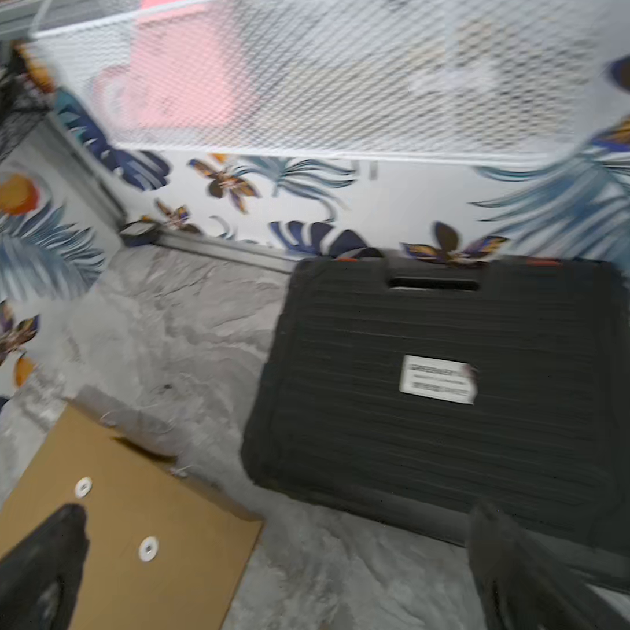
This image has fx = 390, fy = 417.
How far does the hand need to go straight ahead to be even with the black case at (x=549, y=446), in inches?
7.6 in
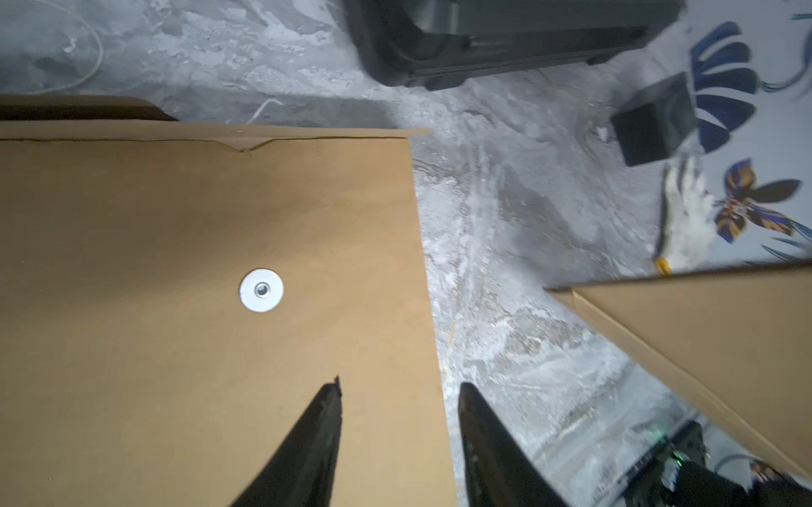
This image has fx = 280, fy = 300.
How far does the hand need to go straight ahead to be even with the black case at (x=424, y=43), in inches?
5.5 in
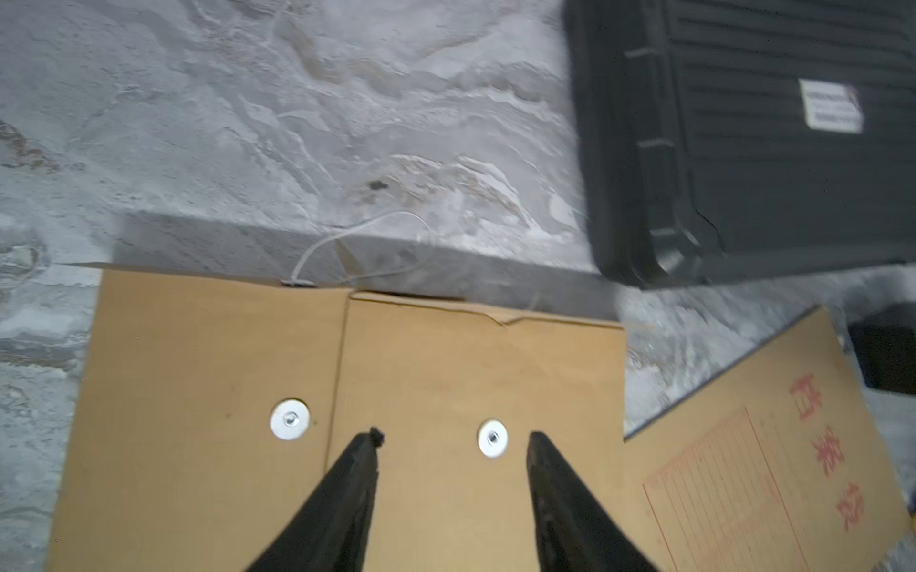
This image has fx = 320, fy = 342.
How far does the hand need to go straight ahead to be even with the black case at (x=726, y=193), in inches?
6.7 in
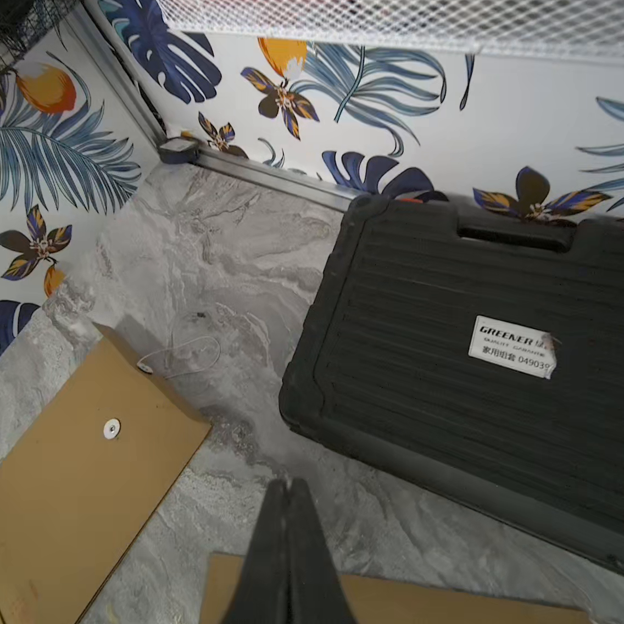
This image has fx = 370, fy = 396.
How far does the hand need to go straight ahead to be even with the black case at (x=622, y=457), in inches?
5.4 in
